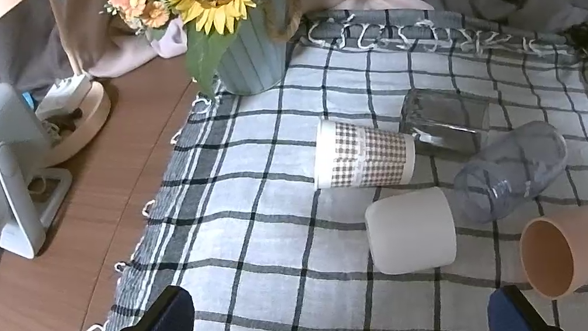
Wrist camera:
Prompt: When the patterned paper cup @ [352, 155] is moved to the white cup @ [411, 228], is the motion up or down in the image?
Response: Down.

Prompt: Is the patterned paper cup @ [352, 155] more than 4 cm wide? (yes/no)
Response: Yes.

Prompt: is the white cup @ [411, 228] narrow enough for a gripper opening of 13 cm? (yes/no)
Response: Yes.

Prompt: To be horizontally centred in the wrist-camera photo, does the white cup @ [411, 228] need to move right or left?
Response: Left.

